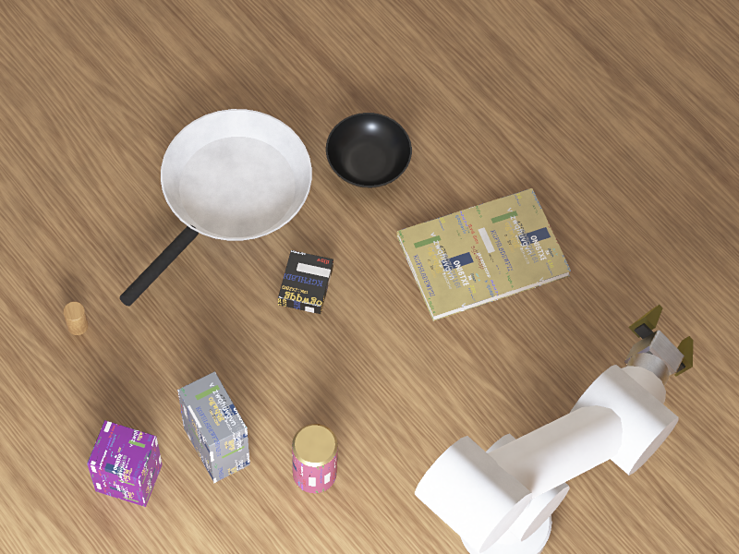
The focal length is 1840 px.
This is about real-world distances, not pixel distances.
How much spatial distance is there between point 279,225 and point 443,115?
0.354 metres

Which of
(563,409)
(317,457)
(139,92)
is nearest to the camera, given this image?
(317,457)

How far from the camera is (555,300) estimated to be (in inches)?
113.89

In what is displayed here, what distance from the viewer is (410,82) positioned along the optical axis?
3063 millimetres

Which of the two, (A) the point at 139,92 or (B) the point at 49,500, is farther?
(A) the point at 139,92

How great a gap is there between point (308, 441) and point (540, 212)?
0.577 meters

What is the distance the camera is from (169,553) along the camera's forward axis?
8.833ft

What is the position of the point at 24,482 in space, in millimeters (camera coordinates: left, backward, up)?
(512, -2734, -305)

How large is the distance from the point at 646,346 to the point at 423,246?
0.468 metres

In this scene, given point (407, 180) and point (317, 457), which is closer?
point (317, 457)

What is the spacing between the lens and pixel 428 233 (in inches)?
114.90

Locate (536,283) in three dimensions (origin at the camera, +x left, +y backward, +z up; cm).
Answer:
(-26.2, -289.4, -1.1)

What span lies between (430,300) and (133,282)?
0.460m

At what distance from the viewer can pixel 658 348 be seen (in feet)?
8.455

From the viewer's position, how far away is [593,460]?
2433 mm

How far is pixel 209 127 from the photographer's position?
2982 millimetres

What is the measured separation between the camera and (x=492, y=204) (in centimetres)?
294.5
